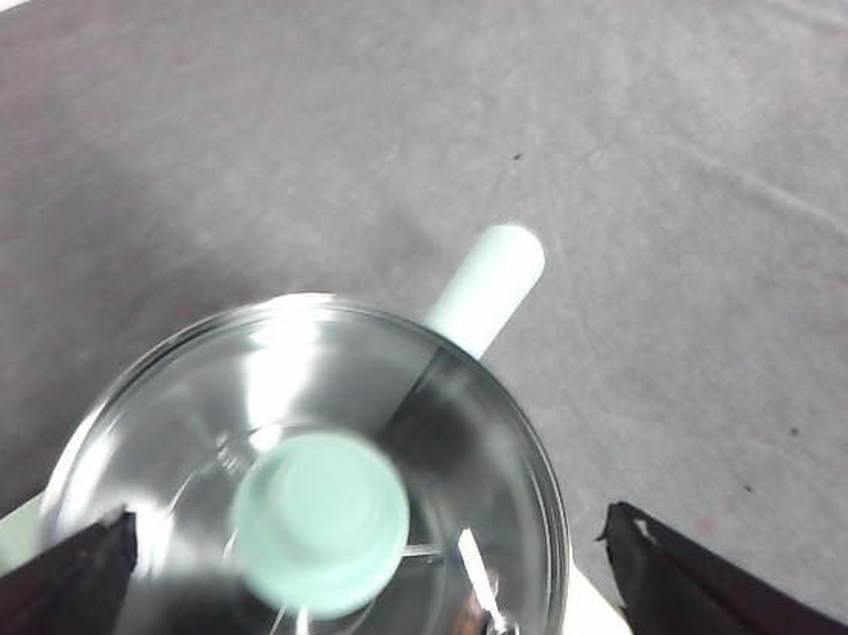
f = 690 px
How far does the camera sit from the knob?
approx. 17.0 cm
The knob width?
approx. 4.9 cm
